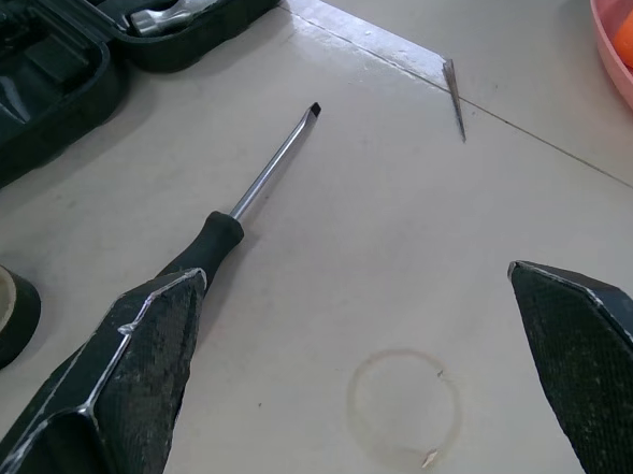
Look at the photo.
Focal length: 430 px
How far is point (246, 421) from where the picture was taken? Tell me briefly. Around 16.7 centimetres.
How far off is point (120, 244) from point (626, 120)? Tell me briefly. 27.2 centimetres
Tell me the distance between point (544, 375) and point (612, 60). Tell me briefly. I'd say 21.1 centimetres.
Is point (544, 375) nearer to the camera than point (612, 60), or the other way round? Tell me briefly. Should be point (544, 375).
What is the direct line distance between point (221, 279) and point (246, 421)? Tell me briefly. It's about 6.3 centimetres.
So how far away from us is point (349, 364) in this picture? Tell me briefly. 17.6 centimetres from the camera.
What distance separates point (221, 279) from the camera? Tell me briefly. Point (221, 279) sits about 19.8 centimetres away.
